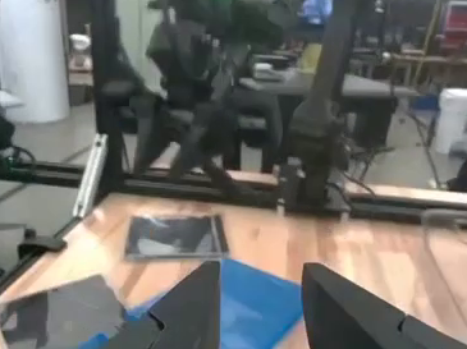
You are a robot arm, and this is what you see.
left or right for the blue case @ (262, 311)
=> right
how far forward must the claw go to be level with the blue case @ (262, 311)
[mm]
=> 293 mm
